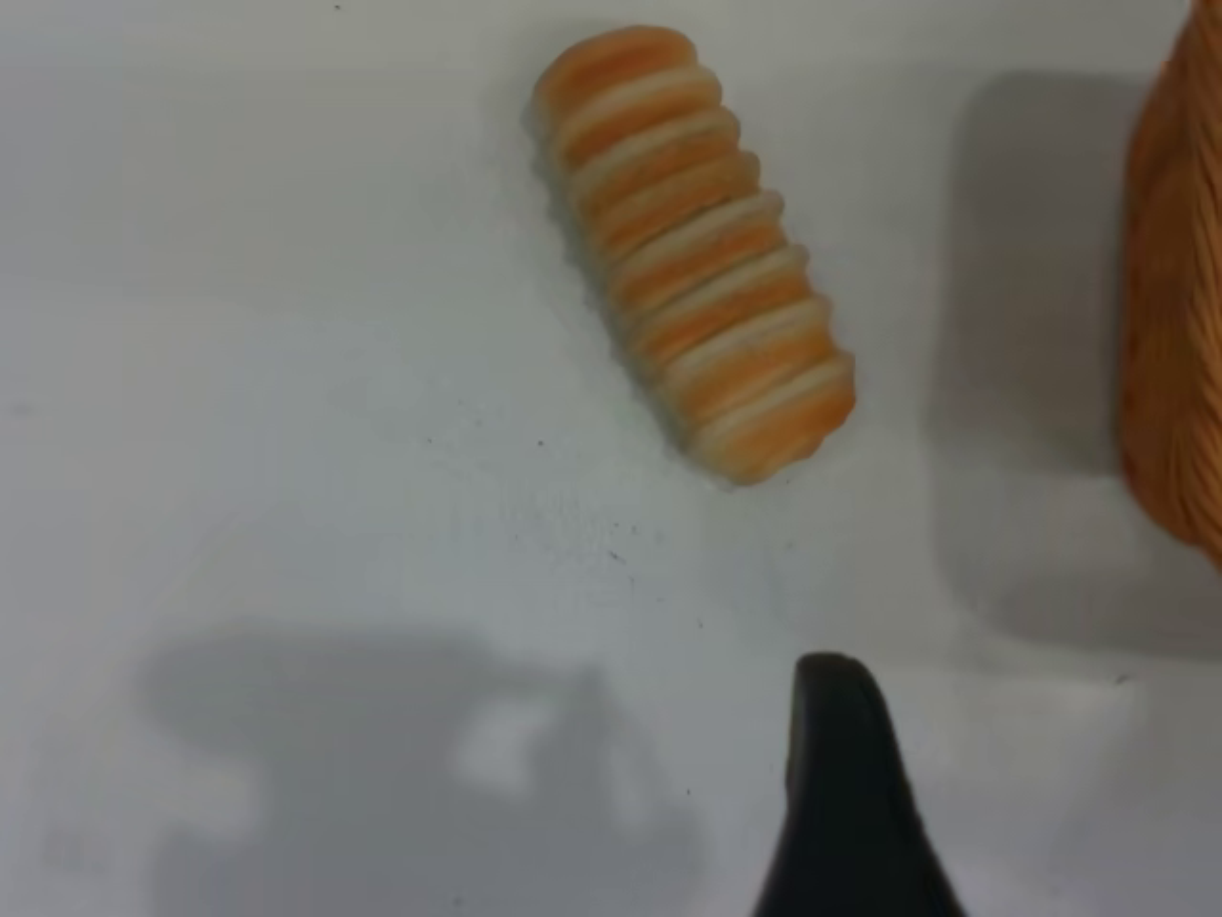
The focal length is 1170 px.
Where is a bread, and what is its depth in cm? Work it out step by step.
Position in the image: (718, 314)
Edges: (594, 38), (791, 461)
Size in pixels = √((791 - 594)² + (461 - 38)²) = 467 px
True size ≈ 12.4 cm
Distance from the camera = focal length · true size / size in pixels = 1170 · 12.4 / 467 = 31.1 cm
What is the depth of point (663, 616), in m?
0.328
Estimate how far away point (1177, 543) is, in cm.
35.9
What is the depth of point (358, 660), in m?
0.311
